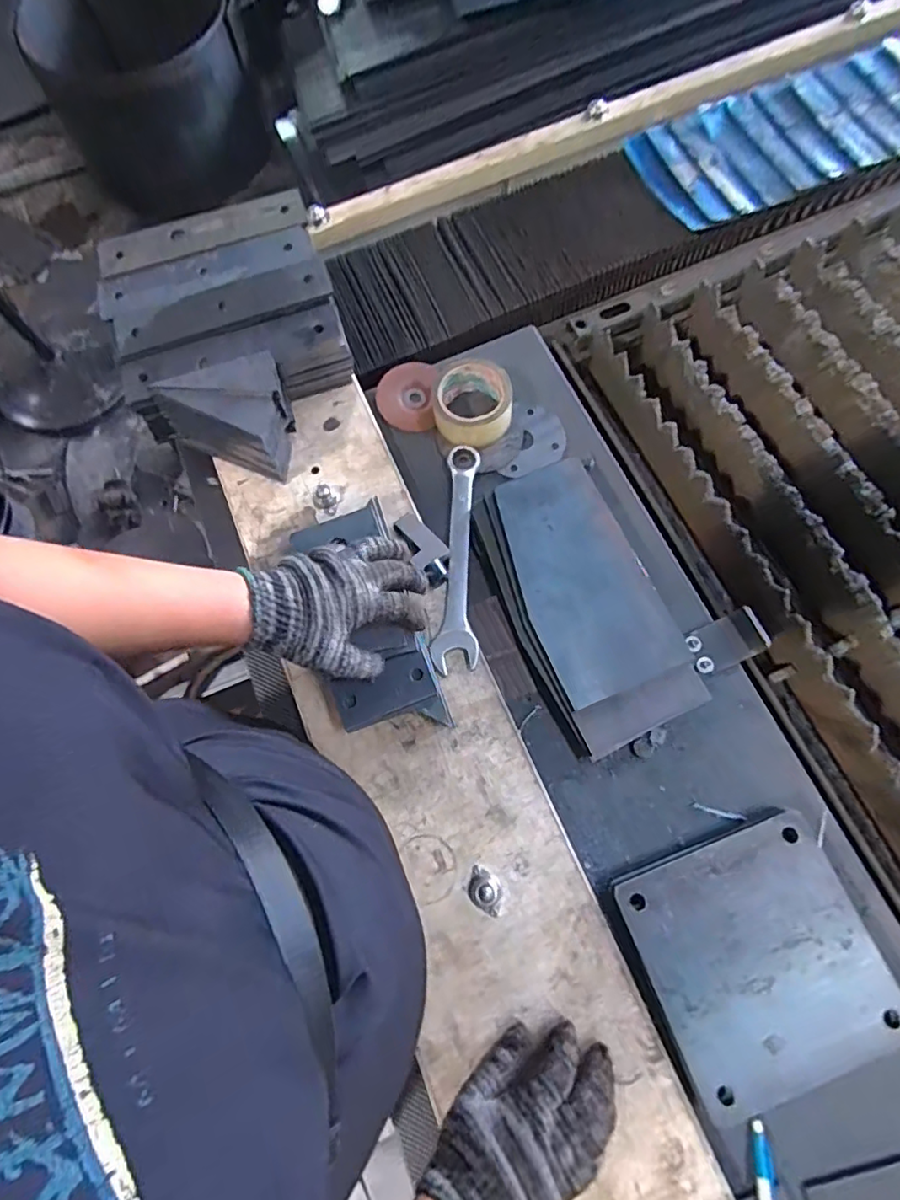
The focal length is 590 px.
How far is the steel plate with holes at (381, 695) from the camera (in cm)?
58.3
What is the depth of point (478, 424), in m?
0.705
